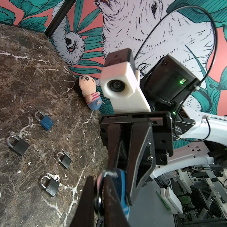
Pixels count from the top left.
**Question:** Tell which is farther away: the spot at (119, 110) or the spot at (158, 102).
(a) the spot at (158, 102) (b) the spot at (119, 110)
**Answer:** a

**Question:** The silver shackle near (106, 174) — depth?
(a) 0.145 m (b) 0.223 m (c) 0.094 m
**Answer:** c

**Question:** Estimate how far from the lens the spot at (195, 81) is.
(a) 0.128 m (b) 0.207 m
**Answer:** b

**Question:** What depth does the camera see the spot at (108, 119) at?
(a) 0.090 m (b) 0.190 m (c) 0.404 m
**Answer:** b

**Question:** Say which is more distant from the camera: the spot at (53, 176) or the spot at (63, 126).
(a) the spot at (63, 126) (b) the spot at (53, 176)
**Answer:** a

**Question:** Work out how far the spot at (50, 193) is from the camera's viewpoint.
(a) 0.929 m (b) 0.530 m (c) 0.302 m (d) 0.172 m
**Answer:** c

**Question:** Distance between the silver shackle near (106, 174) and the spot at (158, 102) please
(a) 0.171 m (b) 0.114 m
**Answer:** a

